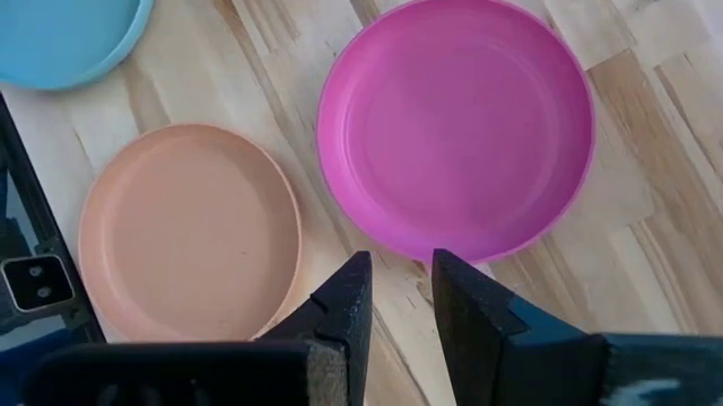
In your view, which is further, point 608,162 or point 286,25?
point 286,25

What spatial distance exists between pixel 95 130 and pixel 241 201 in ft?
0.499

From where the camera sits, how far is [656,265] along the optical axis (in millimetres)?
267

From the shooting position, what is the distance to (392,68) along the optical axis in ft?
0.954

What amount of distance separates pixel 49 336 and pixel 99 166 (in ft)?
0.491

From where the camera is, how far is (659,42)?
274mm

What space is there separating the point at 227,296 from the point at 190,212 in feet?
0.253

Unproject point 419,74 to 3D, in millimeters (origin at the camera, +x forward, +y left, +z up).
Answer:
(289, -41, 102)

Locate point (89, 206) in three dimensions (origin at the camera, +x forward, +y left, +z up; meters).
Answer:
(0.301, 0.232, -0.003)

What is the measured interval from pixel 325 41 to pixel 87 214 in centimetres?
24.6

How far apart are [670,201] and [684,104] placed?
0.074m

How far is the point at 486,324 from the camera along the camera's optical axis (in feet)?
0.218

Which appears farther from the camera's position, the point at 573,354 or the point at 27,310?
the point at 27,310

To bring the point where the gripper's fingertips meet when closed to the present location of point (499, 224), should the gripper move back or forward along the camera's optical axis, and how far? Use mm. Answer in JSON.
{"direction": "forward", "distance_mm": 163}

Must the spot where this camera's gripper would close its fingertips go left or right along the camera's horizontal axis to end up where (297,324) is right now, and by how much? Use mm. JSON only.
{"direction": "left", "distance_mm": 23}

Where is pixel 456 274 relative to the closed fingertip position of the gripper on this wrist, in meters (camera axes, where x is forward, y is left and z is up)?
(-0.023, -0.011, 0.002)

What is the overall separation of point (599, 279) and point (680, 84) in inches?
6.25

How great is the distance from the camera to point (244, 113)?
306mm

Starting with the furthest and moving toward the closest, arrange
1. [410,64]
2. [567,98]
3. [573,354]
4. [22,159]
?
1. [22,159]
2. [410,64]
3. [567,98]
4. [573,354]

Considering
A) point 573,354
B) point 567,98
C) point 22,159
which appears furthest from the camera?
point 22,159

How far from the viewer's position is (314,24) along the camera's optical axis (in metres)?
0.303

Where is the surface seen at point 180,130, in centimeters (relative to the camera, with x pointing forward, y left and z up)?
(29.6, 15.3, 6.0)

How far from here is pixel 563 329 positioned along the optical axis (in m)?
0.062

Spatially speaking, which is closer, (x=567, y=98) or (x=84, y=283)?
(x=567, y=98)

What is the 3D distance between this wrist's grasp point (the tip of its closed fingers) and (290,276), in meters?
0.187

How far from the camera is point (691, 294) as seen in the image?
26.4cm

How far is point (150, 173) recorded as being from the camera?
0.312 metres
